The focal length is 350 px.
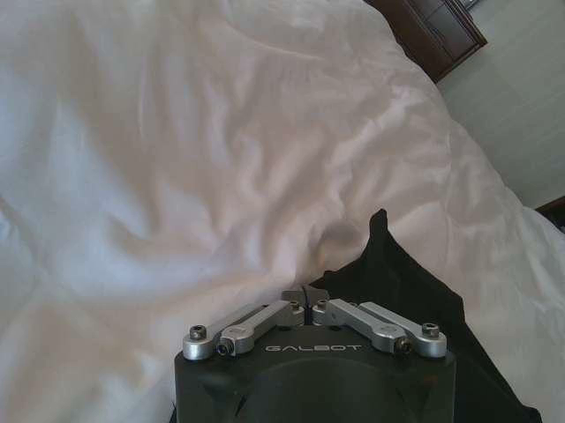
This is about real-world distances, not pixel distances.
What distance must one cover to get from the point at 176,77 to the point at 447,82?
123.08 inches

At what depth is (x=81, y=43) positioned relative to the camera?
19.8 centimetres

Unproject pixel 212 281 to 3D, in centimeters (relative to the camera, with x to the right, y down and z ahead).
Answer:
(-4.5, 4.1, 22.0)

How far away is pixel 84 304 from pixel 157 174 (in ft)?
0.289

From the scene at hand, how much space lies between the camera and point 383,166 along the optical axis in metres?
0.498

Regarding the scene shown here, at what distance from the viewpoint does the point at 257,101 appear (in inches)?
13.58

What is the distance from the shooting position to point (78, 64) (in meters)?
0.192

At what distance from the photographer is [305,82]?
0.457m

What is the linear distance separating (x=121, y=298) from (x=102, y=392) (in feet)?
0.153

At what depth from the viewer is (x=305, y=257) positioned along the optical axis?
270 millimetres

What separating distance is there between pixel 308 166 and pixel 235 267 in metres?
0.167

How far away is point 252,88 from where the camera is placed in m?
0.346

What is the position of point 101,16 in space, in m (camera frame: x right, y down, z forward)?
(-0.114, -0.126, 0.217)

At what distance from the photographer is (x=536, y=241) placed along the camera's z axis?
97.5 centimetres

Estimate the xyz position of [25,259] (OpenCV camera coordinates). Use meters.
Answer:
(-0.120, 0.020, 0.161)

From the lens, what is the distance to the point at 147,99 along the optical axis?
230mm

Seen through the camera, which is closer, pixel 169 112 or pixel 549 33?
pixel 169 112

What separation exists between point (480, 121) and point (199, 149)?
10.622 feet

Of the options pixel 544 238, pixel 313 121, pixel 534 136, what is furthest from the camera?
pixel 534 136

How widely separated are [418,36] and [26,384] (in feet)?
9.160

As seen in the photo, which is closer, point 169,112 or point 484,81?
point 169,112

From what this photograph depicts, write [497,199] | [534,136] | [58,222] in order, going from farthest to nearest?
[534,136] → [497,199] → [58,222]
